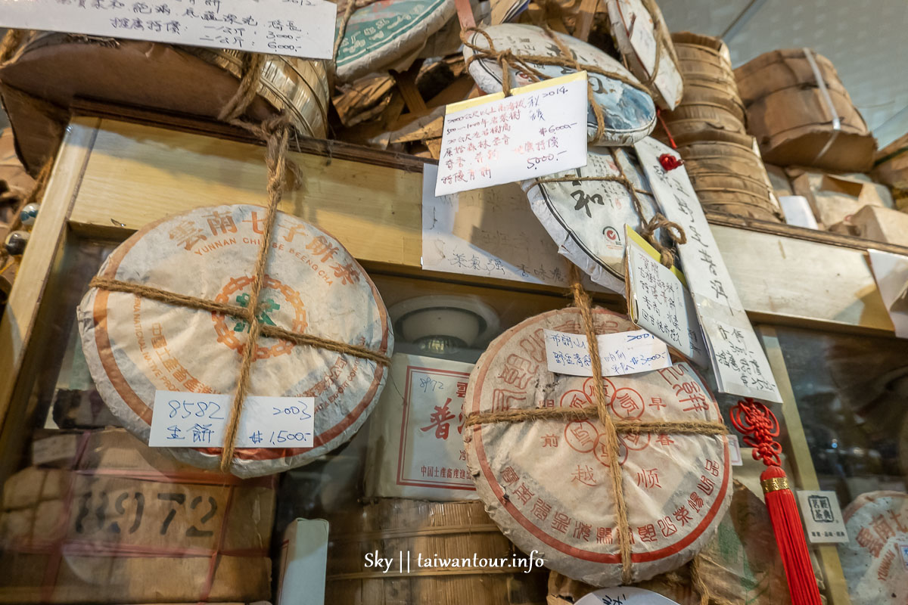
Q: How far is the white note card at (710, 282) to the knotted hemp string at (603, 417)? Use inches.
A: Roughly 6.8 inches.
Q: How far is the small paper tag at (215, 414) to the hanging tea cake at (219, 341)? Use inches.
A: Roughly 1.8 inches.
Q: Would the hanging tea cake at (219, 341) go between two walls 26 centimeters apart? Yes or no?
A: Yes
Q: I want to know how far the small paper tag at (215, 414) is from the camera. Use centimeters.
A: 36.9 centimeters, roughly.
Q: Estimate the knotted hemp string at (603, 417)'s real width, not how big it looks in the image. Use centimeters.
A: Something like 21.1 centimeters.
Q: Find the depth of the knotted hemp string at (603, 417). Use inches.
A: Its depth is about 16.9 inches.
